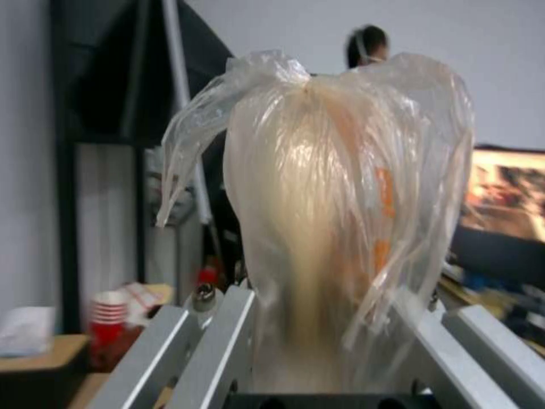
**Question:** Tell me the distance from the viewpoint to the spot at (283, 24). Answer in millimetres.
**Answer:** about 2301 mm

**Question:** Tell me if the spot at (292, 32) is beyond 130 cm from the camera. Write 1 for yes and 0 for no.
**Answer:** 1

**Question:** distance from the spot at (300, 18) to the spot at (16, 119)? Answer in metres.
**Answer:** about 2.109 m

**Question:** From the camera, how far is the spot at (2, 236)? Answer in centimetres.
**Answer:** about 61.8 cm

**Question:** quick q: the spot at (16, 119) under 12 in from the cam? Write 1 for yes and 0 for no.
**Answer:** 0

